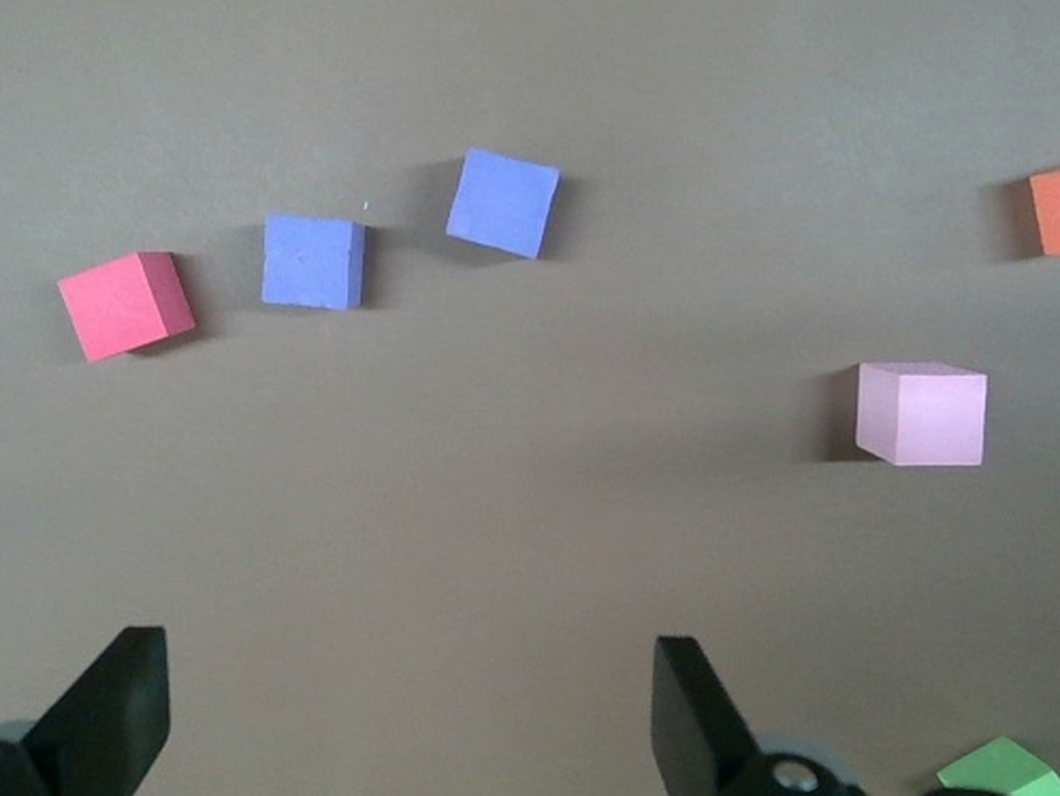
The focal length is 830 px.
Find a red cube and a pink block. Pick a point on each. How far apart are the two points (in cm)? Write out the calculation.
Red cube: at (126, 306), depth ≈ 55.7 cm
Pink block: at (924, 417), depth ≈ 55.1 cm
Gap in the image plane ≈ 54.2 cm
Depth gap = 55.7 - 55.1 = 0.6 cm
Distance = √(gap in the image plane² + depth gap²) = √(54.2² + 0.6²) = 54.2 cm
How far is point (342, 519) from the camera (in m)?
0.633
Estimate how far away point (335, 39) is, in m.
0.590
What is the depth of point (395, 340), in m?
0.616
